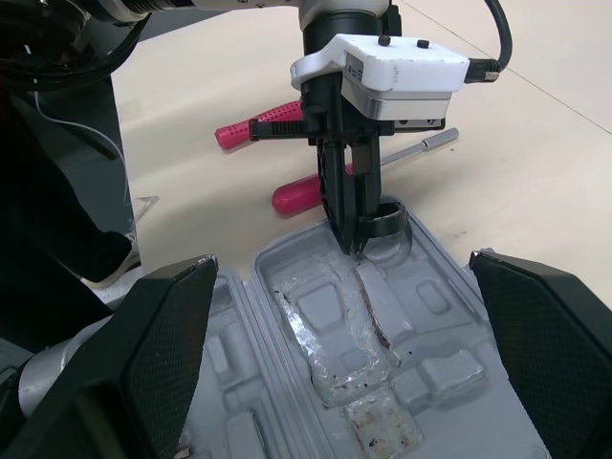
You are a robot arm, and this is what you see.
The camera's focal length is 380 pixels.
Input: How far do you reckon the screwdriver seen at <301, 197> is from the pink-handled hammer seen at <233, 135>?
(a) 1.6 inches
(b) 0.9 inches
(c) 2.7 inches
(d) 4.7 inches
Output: (d)
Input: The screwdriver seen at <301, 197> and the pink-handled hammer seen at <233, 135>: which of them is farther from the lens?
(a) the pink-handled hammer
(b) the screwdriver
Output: (a)
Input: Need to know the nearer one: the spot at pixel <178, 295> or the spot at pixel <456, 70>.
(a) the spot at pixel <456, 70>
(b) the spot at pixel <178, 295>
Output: (b)
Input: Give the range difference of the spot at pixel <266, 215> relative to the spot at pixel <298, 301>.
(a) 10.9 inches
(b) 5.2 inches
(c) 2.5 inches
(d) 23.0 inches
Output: (c)
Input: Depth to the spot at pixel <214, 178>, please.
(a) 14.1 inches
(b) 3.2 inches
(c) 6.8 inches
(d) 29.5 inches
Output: (a)
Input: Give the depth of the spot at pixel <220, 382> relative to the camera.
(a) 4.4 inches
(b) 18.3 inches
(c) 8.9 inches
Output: (c)
